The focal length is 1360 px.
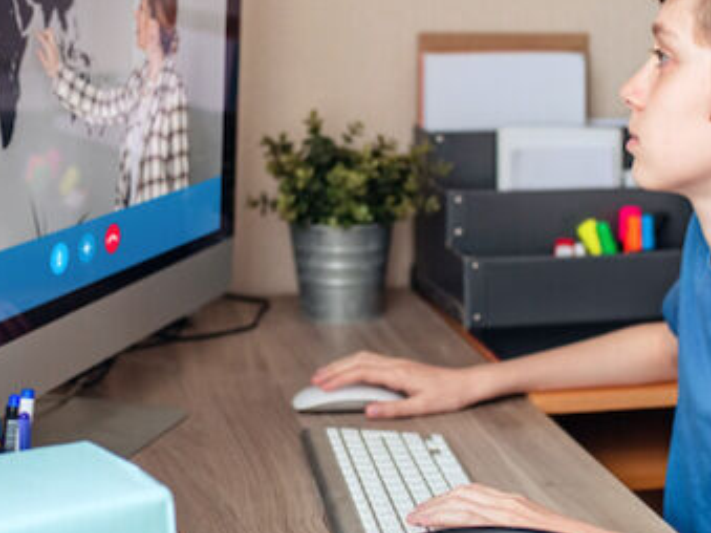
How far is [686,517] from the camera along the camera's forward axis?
130 cm

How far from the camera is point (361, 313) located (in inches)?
70.7

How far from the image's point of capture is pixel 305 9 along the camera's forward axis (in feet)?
6.22

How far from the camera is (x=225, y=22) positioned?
156 centimetres

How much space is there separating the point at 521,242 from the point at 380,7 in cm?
44

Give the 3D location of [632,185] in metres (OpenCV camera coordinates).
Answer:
(0.36, -0.11, 1.76)

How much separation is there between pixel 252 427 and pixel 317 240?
1.38 ft

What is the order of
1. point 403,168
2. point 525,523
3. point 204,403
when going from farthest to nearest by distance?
1. point 403,168
2. point 204,403
3. point 525,523

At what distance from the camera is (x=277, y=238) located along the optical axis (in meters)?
1.96

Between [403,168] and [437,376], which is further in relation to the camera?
[403,168]

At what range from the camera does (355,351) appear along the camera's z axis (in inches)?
65.5

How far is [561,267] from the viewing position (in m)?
1.62

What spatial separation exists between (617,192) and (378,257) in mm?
321

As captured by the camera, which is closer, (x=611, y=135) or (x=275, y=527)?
(x=275, y=527)

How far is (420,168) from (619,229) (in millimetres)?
273

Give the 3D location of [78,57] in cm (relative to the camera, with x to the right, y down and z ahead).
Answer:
(-26, -20, 128)

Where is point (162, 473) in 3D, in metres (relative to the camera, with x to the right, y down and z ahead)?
(-0.18, 0.19, 1.25)

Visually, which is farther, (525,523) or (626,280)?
(626,280)

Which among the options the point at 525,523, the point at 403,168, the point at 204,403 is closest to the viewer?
the point at 525,523

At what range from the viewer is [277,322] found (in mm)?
1808

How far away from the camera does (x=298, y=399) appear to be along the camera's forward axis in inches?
56.3

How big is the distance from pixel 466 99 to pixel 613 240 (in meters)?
0.34

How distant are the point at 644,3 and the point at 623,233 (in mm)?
463
